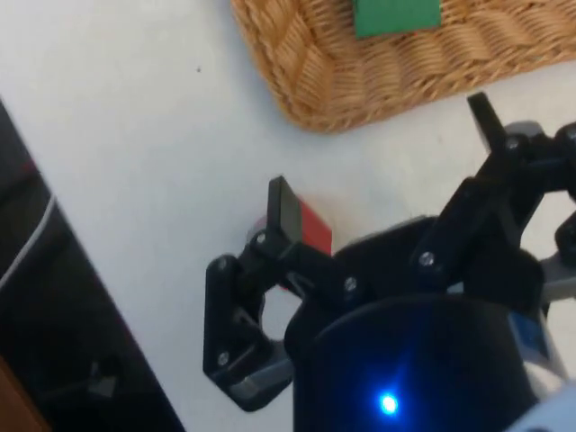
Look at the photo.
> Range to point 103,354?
Approximately 163.9 centimeters.
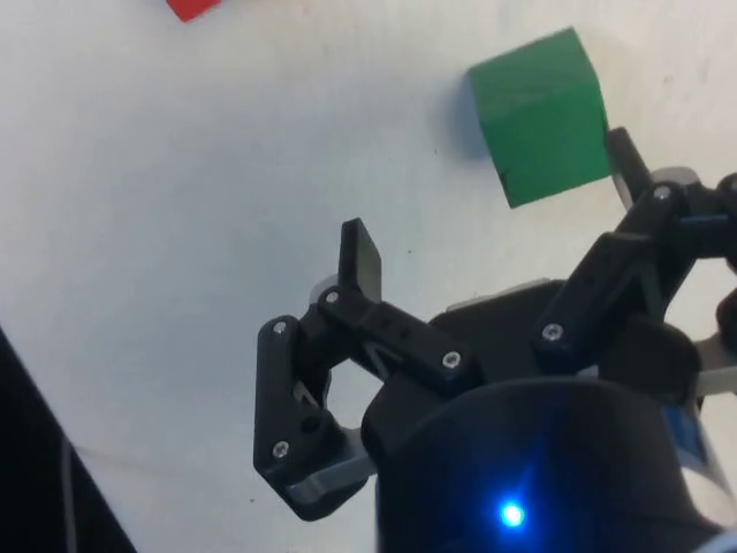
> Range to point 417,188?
Approximately 37.1 centimeters.
